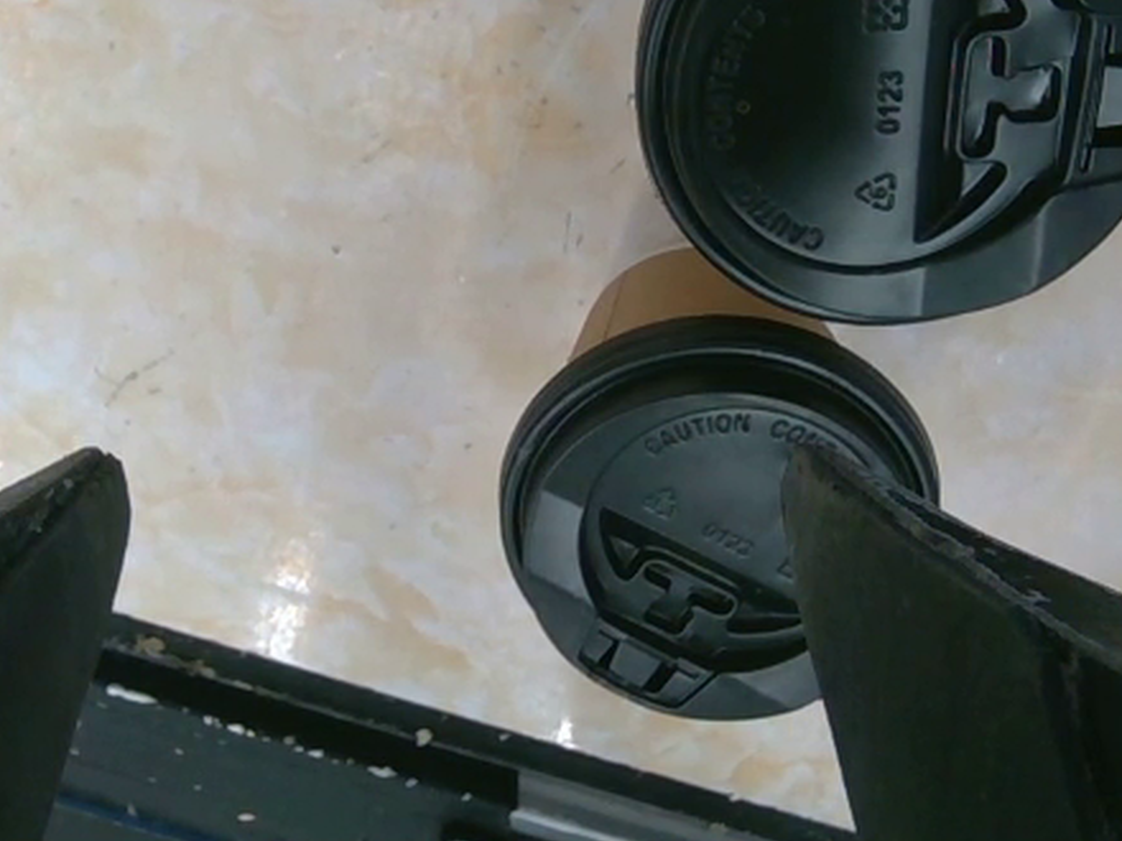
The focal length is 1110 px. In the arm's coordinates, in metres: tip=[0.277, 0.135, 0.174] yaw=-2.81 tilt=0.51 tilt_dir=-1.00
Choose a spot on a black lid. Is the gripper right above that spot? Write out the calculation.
Black lid: pixel (914, 29)
Spot straight below the gripper: (540, 176)
Gap right in the picture ≈ 0.066 m
Gap up in the picture ≈ 0.052 m
Picture right, in the arm's axes = (cos(yaw), sin(yaw)) = (cos(-2.81), sin(-2.81)) = (-0.946, -0.326)
Picture up, in the arm's axes = (-sin(yaw), cos(yaw)) = (0.326, -0.946)
Move = gap right · picture right + gap up · picture up = 0.066 · (-0.946, -0.326) + 0.052 · (0.326, -0.946) = (-0.045, -0.071) m
Goal = tip + move = (0.277, 0.135) + (-0.045, -0.071) = (0.232, 0.064) m
Distance to move = √((-0.045)² + (-0.071)²) = 0.084 m
Lined up (within 0.02 m)? 0.084 ≥ 0.02, so no
